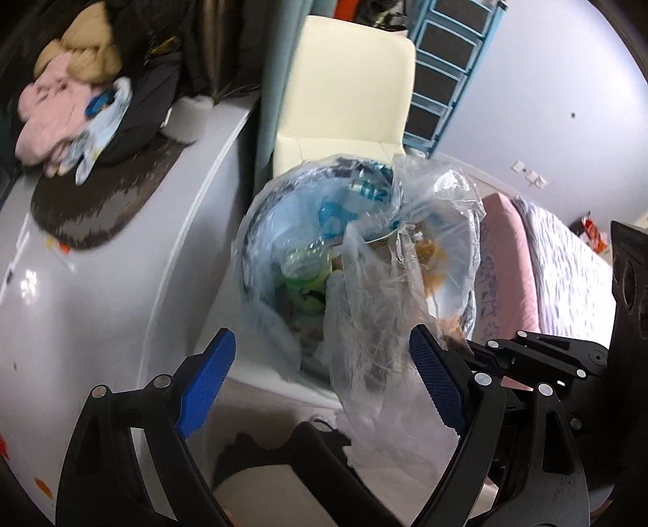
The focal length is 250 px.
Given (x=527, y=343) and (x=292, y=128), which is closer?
(x=527, y=343)

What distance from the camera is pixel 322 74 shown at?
0.500 metres

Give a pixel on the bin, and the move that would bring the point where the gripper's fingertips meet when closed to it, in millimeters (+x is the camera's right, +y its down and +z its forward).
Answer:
(283, 227), offset (-41, -73, 135)

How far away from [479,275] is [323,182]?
786 millimetres

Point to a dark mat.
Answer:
(101,203)

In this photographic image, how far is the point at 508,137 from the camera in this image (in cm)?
118.4

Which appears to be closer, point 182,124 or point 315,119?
point 182,124

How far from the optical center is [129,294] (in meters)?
0.259

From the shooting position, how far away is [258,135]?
1.724ft

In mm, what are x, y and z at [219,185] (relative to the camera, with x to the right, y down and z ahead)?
(-216, -163, 478)

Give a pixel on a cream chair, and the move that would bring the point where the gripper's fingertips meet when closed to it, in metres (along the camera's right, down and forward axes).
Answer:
[348, 93], offset (0.072, -0.497, 0.435)

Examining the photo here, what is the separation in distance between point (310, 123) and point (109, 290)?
24.37 inches

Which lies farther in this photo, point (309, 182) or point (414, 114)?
point (414, 114)

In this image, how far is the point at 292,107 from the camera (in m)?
0.555

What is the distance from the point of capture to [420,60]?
2.776ft

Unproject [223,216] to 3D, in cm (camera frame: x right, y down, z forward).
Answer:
(-24.6, -11.7, 58.3)

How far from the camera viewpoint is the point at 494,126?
1157 mm

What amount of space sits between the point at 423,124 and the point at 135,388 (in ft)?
5.125

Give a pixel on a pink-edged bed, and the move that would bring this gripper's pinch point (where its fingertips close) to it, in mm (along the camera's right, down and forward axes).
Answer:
(518, 264), offset (618, -32, 476)

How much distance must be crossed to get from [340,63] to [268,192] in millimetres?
516

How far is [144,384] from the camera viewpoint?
0.740ft
